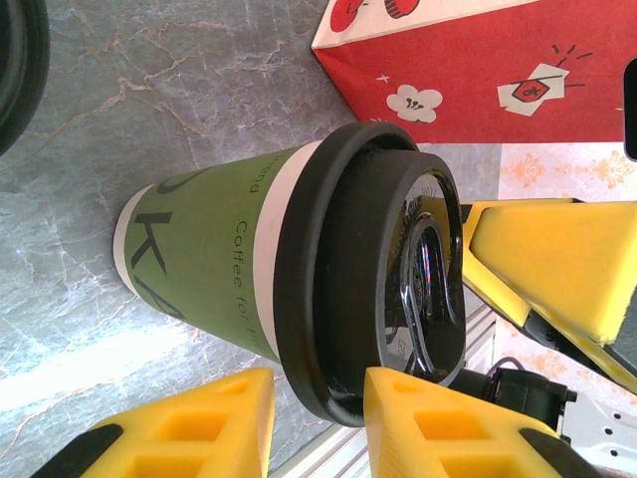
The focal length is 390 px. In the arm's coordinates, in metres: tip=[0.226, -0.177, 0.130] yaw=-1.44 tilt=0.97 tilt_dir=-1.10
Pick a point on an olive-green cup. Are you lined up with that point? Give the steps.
Olive-green cup: pixel (209, 259)
Going straight down, the gripper lands at: (318, 384)
Error right in the picture ≈ -0.001 m
Error up in the picture ≈ 0.027 m
Picture right, in the arm's axes = (cos(yaw), sin(yaw)) = (cos(-1.44), sin(-1.44)) = (0.130, -0.991)
Picture up, in the arm's axes = (-sin(yaw), cos(yaw)) = (0.991, 0.130)
Move = error right · picture right + error up · picture up = -0.001 · (0.130, -0.991) + 0.027 · (0.991, 0.130) = (0.027, 0.005) m
Goal = tip + move = (0.226, -0.177) + (0.027, 0.005) = (0.253, -0.172) m
Distance to move = √(0.027² + 0.005²) = 0.027 m
Lined up (within 0.02 m)? 0.027 ≥ 0.02, so no
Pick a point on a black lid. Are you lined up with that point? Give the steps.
Black lid: pixel (368, 269)
Going straight down, the gripper lands at: (318, 384)
Error right in the picture ≈ 0.005 m
Error up in the picture ≈ 0.030 m
Picture right, in the arm's axes = (cos(yaw), sin(yaw)) = (cos(-1.44), sin(-1.44)) = (0.130, -0.991)
Picture up, in the arm's axes = (-sin(yaw), cos(yaw)) = (0.991, 0.130)
Move = error right · picture right + error up · picture up = 0.005 · (0.130, -0.991) + 0.030 · (0.991, 0.130) = (0.030, -0.001) m
Goal = tip + move = (0.226, -0.177) + (0.030, -0.001) = (0.256, -0.178) m
Distance to move = √(0.030² + (-0.001)²) = 0.030 m
Lined up (within 0.02 m)? 0.030 ≥ 0.02, so no
